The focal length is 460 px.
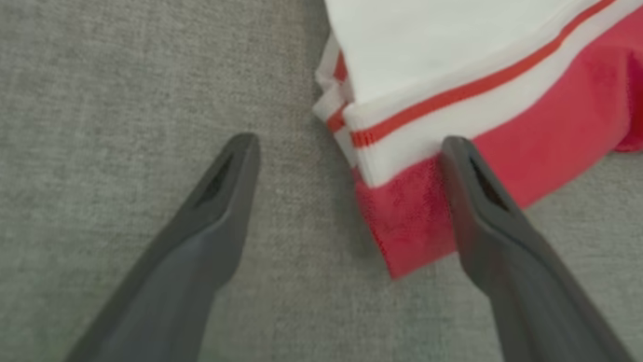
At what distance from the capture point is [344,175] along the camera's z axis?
0.112m

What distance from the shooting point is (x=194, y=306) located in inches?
3.01

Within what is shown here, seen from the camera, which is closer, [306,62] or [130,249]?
[130,249]

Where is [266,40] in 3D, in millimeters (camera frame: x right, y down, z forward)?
(-14, -36, 113)

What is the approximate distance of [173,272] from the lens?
7.5 centimetres

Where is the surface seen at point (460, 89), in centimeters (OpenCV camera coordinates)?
(3.6, -2.4, 11.5)

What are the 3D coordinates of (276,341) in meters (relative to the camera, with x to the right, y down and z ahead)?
(-0.009, 0.033, 0.098)

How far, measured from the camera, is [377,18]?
0.118m

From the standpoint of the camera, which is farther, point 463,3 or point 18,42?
point 463,3

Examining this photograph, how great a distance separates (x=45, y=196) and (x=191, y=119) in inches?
1.26

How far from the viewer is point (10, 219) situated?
3.35 inches

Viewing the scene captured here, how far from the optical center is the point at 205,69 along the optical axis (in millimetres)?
105

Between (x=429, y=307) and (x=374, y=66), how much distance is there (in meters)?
0.060

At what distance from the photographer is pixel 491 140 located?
11.8 cm

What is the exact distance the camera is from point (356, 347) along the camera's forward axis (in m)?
0.104

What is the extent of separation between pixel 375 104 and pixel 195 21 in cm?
4.8

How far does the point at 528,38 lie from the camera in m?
0.127

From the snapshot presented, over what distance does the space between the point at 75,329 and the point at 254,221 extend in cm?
3.8

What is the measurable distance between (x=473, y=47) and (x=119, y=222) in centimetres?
9.8

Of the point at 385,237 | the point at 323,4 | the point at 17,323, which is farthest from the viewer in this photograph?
the point at 323,4

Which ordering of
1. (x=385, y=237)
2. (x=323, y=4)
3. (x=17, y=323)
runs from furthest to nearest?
(x=323, y=4), (x=385, y=237), (x=17, y=323)

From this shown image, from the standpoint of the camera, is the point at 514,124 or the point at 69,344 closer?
the point at 69,344

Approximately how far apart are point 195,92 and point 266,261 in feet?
0.135
